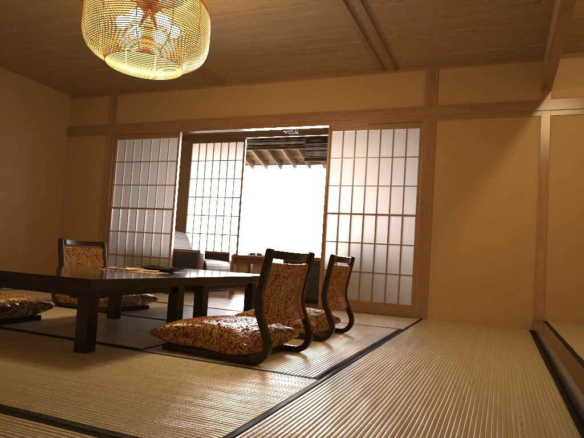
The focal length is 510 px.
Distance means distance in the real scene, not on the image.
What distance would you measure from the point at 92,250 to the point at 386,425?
3542 mm

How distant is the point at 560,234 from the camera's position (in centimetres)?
448

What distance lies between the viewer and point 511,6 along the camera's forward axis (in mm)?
3810

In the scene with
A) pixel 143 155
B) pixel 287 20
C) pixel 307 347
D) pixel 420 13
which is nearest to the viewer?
pixel 307 347

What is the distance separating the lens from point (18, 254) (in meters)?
6.19

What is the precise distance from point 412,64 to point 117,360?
4.07m

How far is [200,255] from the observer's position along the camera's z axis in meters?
6.30

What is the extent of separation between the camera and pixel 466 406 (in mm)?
1881

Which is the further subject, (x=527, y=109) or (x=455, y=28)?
(x=527, y=109)

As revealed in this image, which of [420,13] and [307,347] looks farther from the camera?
[420,13]

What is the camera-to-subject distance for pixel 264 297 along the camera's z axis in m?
2.38

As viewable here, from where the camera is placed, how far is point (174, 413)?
5.19 ft

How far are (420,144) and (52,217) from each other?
15.6ft

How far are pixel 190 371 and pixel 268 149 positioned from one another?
575cm

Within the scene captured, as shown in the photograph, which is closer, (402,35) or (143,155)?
(402,35)

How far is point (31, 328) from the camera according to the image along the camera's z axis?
294 centimetres

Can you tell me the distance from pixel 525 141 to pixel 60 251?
4.19m

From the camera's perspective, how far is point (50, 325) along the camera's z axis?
3098 millimetres

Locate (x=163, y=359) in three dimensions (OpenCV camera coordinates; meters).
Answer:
(-0.60, 0.61, 2.35)

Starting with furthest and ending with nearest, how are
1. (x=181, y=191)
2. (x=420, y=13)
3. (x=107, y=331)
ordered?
(x=181, y=191), (x=420, y=13), (x=107, y=331)

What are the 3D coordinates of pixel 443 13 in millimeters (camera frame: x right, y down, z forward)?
(1199, -1697, 3987)

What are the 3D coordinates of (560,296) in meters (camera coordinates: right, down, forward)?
(2.36, 0.59, 4.44)

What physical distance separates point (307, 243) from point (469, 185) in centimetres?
901
